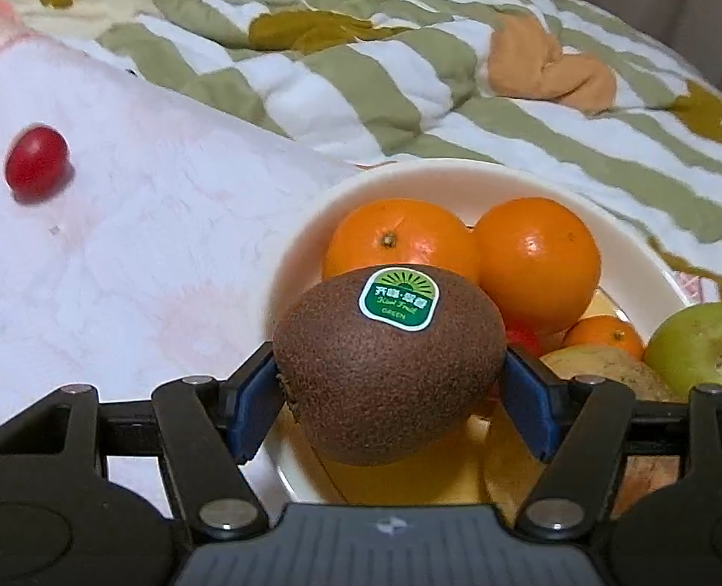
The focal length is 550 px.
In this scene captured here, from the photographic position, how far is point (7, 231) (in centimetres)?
21.7

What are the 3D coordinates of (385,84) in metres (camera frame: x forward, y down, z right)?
(0.587, -0.231, 0.026)

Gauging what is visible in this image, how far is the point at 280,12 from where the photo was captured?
0.686 meters

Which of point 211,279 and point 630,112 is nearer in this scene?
point 211,279

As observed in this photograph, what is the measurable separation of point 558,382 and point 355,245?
0.106 m

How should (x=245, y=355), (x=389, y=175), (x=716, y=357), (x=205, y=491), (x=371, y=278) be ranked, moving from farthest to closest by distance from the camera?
(x=389, y=175)
(x=245, y=355)
(x=716, y=357)
(x=371, y=278)
(x=205, y=491)

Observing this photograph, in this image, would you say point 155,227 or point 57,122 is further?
point 57,122

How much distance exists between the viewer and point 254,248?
9.50 inches

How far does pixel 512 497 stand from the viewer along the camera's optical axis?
15.8cm

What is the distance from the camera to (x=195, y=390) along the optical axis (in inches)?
4.01

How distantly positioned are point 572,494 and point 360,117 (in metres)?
0.543

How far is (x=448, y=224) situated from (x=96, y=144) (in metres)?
0.185

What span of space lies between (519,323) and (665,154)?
2.068 ft

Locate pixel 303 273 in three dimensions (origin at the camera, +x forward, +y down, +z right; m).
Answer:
(0.209, -0.007, -0.022)

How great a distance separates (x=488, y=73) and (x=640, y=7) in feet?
2.425

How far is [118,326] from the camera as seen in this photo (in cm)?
20.6

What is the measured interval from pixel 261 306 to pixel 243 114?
0.388m

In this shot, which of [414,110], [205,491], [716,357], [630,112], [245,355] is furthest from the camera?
[630,112]

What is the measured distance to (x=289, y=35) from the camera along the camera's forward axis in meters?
0.647

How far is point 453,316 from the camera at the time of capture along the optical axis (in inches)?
4.93

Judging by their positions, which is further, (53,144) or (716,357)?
(53,144)

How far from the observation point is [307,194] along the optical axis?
26.6 cm

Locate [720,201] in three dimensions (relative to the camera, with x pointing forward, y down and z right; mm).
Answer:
(637, -112, 488)
